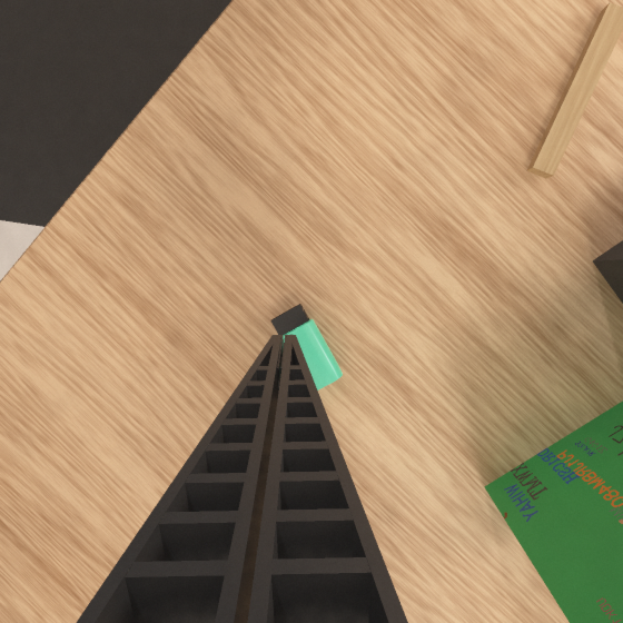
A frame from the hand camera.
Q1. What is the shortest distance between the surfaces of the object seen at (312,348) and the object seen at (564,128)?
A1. 13.1 cm

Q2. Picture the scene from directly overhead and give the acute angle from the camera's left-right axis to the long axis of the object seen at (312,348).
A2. 61 deg

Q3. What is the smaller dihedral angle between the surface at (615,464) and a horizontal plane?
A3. 90 deg

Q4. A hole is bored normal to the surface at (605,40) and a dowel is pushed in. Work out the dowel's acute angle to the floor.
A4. 90 deg

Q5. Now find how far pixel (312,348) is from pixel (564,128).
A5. 16.1 cm

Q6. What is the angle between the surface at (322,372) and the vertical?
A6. 88 deg

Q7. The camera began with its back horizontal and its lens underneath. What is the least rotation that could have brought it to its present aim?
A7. 7 deg

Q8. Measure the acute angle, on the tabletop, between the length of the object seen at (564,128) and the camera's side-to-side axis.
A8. 67 deg

